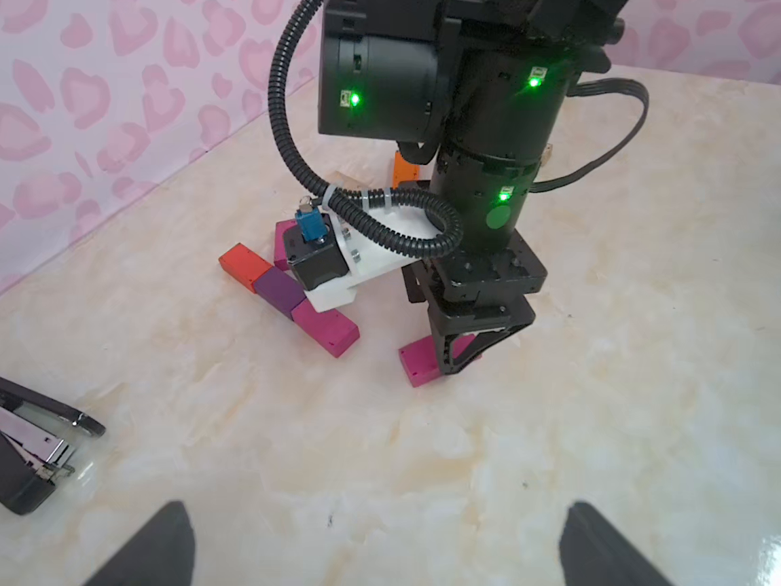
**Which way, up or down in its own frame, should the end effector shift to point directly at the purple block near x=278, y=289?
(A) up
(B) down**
B

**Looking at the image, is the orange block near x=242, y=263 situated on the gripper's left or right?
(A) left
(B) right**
A

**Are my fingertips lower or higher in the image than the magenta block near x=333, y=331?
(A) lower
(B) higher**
A

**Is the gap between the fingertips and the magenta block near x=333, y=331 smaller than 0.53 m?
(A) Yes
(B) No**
A

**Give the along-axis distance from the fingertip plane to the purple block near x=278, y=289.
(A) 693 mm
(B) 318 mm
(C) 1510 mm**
B

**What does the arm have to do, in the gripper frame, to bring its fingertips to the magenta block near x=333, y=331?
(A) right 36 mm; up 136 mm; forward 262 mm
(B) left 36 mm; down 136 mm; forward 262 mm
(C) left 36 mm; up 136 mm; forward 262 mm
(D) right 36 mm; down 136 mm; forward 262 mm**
B

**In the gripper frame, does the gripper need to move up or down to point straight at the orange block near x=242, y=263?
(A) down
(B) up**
A

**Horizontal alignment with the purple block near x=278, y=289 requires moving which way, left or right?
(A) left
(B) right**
A

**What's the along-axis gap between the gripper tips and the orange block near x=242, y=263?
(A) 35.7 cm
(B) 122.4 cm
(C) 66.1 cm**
A

